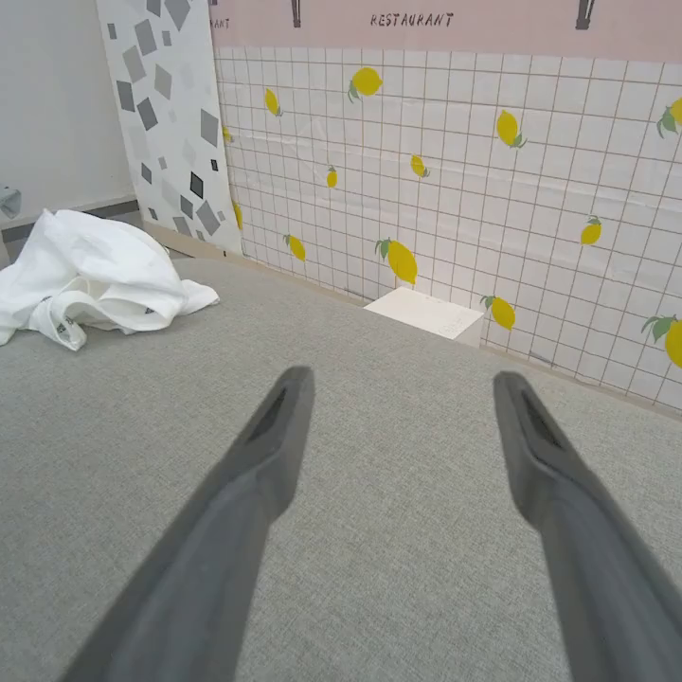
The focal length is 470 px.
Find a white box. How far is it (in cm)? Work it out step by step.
Location: (409, 306)
Edges: (382, 297), (479, 329)
Span in the image = √((479 - 382)² + (329 - 297)²) = 102 px
Physical span ≈ 22.9 cm
Distance = focal length · physical span / span in the image = 470 · 22.9 / 102 = 105.5 cm
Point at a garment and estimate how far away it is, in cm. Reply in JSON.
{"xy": [94, 278], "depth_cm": 40.9}
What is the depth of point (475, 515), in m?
0.277
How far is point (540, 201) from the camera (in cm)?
83.7
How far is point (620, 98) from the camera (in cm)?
70.4
